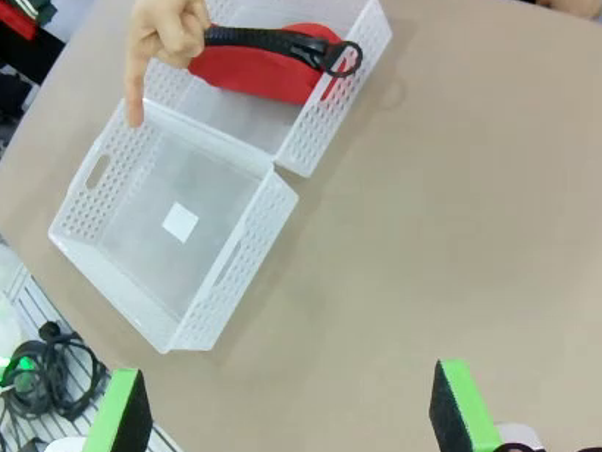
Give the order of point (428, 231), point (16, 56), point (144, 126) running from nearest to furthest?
point (428, 231) < point (144, 126) < point (16, 56)

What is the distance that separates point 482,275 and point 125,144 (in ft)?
1.58

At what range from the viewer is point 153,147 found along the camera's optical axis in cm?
70.2

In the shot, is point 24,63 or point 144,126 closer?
point 144,126

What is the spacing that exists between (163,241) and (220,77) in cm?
21.3

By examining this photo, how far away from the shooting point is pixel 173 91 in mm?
704

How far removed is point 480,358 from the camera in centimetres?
42.0

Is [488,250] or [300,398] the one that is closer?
[488,250]

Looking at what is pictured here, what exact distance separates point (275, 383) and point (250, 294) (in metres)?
0.10

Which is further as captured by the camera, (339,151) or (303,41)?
(339,151)

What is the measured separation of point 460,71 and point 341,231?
20.4 cm

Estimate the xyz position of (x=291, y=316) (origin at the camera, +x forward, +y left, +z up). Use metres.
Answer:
(0.522, 0.009, -0.089)

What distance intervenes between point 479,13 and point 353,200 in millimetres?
246

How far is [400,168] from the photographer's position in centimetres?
51.6

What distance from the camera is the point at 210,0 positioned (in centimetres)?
68.0

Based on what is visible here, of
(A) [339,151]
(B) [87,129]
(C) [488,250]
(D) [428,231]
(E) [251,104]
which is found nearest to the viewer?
(C) [488,250]

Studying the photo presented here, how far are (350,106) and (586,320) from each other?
1.071 feet

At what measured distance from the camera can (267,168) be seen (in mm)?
514

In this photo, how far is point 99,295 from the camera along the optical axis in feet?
2.21

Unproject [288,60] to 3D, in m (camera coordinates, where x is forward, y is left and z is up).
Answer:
(0.547, 0.012, 0.175)

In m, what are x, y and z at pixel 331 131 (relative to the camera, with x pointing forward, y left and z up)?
(0.554, -0.032, 0.099)

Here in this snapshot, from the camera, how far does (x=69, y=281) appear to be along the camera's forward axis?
718 mm

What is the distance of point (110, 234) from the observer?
69.6cm
